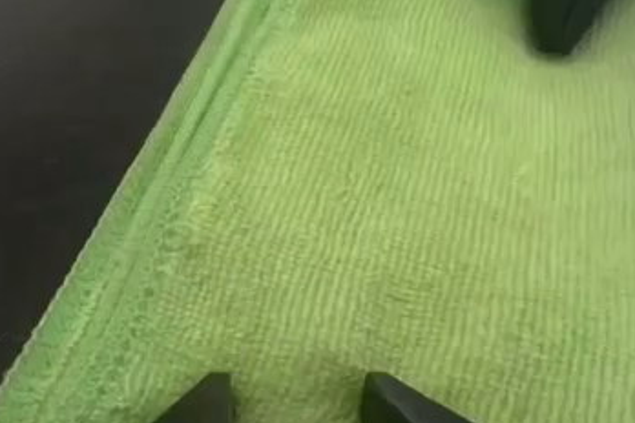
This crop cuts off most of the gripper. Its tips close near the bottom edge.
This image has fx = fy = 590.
Measured from the fingertips, the green cloth @ column 515, row 228 is 0.066 m away.
